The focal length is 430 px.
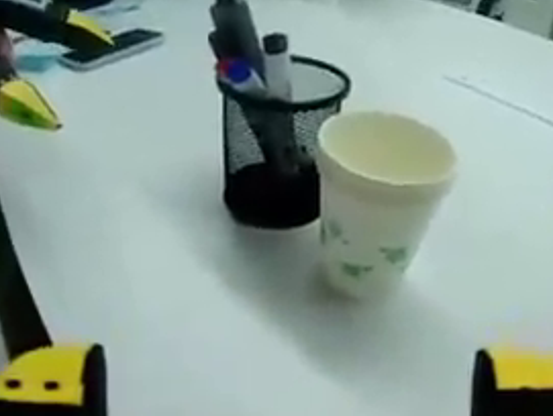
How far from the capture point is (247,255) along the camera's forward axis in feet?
0.917

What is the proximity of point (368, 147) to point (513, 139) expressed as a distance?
0.952ft

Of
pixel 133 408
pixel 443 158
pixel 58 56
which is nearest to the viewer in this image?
pixel 133 408

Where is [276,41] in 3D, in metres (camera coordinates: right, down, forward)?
(0.000, -0.089, 0.219)

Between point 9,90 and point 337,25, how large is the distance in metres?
0.689

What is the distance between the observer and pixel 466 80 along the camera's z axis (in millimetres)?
572

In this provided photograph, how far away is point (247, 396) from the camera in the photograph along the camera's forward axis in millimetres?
199

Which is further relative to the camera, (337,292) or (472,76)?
(472,76)

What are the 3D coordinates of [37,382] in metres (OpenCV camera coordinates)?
(-0.058, 0.045, 0.087)

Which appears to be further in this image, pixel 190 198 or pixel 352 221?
pixel 190 198

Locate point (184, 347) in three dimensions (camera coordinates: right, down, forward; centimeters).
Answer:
(-4.9, 7.6, 22.0)

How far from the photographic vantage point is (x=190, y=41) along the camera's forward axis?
64.6 cm

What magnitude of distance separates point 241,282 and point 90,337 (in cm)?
9.7

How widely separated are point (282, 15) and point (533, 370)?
33.87 inches

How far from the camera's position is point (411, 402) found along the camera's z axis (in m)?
0.196

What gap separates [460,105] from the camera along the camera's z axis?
0.497 metres

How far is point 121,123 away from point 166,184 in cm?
12.6

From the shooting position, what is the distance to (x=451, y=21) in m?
0.933

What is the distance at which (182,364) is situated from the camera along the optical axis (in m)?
0.211

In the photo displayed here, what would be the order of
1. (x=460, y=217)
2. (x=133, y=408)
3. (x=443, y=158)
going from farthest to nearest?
1. (x=460, y=217)
2. (x=443, y=158)
3. (x=133, y=408)

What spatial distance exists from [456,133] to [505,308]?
0.247 metres

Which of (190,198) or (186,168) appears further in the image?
(186,168)

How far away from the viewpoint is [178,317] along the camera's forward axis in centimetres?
23.6
